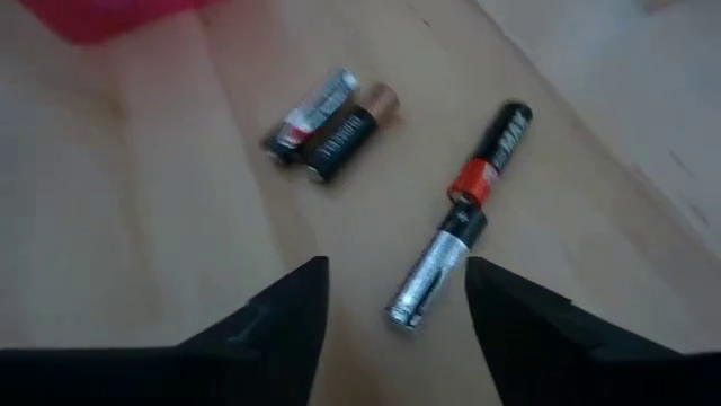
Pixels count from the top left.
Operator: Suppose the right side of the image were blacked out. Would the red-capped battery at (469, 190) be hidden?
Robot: yes
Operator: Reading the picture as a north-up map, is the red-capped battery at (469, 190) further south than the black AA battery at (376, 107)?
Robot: yes
